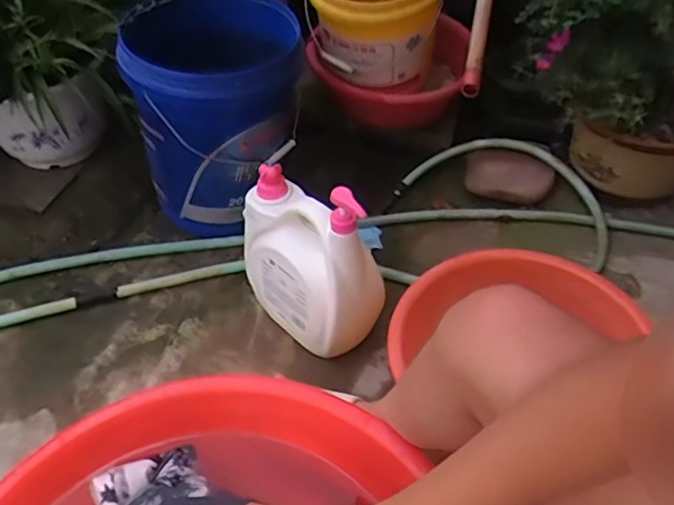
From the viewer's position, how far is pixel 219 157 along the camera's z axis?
97.3 centimetres

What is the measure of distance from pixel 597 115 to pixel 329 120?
0.534 meters

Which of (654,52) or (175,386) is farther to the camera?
(654,52)

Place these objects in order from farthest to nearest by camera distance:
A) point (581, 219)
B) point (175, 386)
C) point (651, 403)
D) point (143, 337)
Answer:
1. point (581, 219)
2. point (143, 337)
3. point (175, 386)
4. point (651, 403)

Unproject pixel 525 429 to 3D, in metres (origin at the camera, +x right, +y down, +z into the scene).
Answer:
(0.107, 0.101, 0.336)

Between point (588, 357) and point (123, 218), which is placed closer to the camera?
point (588, 357)

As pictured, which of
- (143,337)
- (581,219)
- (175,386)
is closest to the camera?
(175,386)

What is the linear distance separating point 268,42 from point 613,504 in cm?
83.7

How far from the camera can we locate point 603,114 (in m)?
0.950

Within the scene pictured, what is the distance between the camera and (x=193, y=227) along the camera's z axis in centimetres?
111.7

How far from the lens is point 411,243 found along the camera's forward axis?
1127mm

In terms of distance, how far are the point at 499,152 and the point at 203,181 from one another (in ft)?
1.935

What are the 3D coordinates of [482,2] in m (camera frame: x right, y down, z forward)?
(0.261, -0.452, 1.056)

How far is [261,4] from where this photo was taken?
97.2 centimetres

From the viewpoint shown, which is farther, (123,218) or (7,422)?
(123,218)

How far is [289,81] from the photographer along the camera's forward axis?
1.066 metres

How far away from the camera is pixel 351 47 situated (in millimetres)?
1105

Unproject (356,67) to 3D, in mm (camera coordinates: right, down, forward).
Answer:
(37, -359, 1123)

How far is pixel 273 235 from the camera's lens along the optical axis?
2.835ft

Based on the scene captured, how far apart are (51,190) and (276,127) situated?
20.69 inches

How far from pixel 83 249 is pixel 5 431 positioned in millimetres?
367

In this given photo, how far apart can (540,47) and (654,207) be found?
1.189 ft

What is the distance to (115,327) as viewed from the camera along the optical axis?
978 mm
